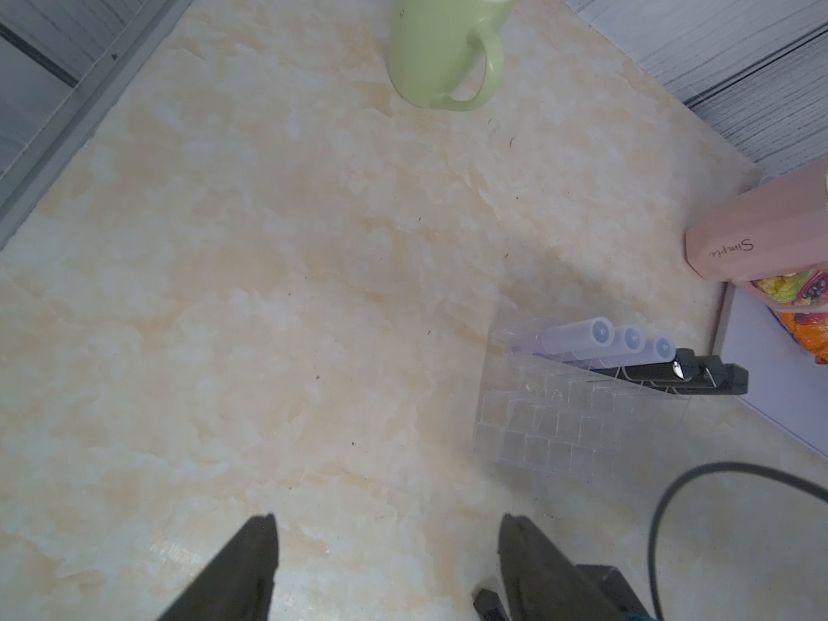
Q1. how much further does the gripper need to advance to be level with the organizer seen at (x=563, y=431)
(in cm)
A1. 16.9 centimeters

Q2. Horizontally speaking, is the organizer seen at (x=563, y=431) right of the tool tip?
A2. yes

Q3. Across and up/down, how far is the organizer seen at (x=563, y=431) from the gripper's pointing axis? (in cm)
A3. right: 16.0 centimeters / down: 12.2 centimeters

